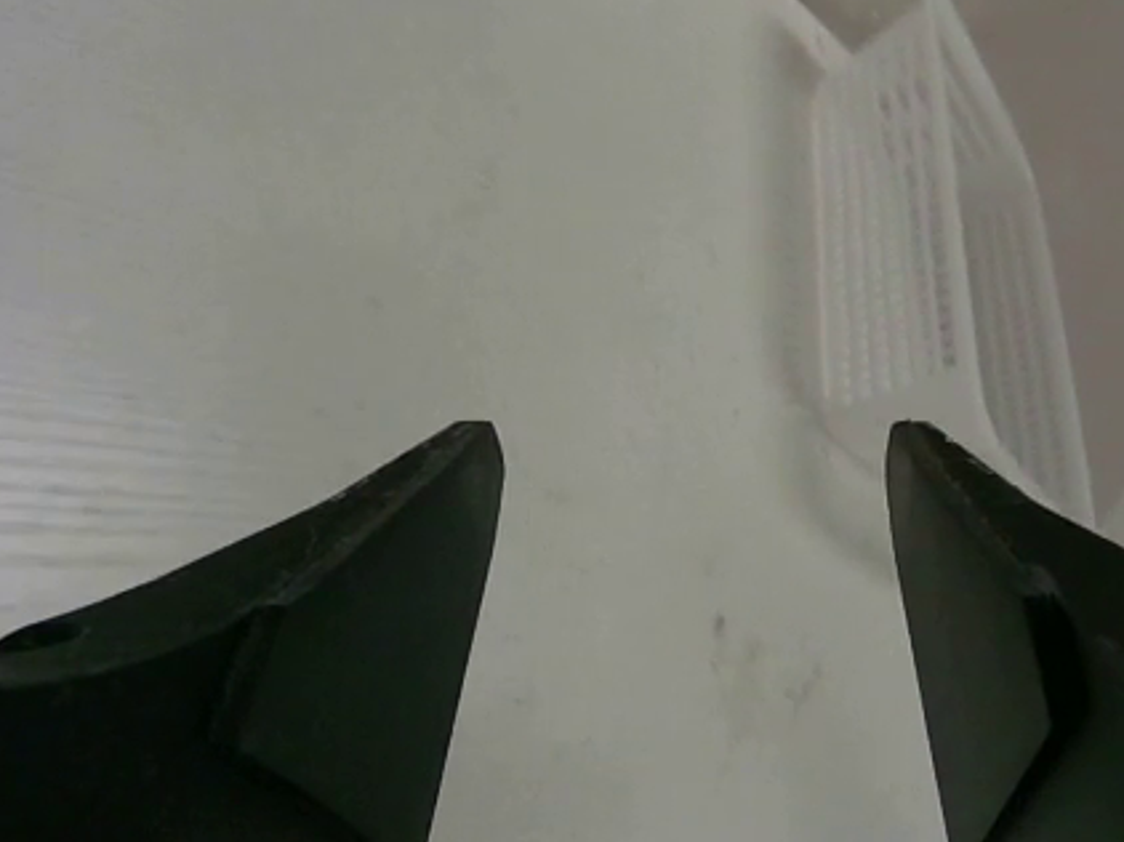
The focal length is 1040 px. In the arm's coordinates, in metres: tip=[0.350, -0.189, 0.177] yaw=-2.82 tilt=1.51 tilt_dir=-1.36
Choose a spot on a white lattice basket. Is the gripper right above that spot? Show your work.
White lattice basket: at (938, 302)
Going straight down, the gripper lands at: (41, 617)
Gap right in the picture ≈ 0.354 m
Gap up in the picture ≈ 0.252 m
Picture right, in the arm's axes = (cos(yaw), sin(yaw)) = (cos(-2.82), sin(-2.82)) = (-0.949, -0.316)
Picture up, in the arm's axes = (-sin(yaw), cos(yaw)) = (0.316, -0.949)
Move = gap right × picture right + gap up × picture up = 0.354 × (-0.949, -0.316) + 0.252 × (0.316, -0.949) = (-0.256, -0.351) m
New position = tip + move = (0.350, -0.189) + (-0.256, -0.351) = (0.094, -0.540) m
Length of the move = √((-0.256)² + (-0.351)²) = 0.434 m
Lined up (within 0.02 m)? 0.434 ≥ 0.02, so no
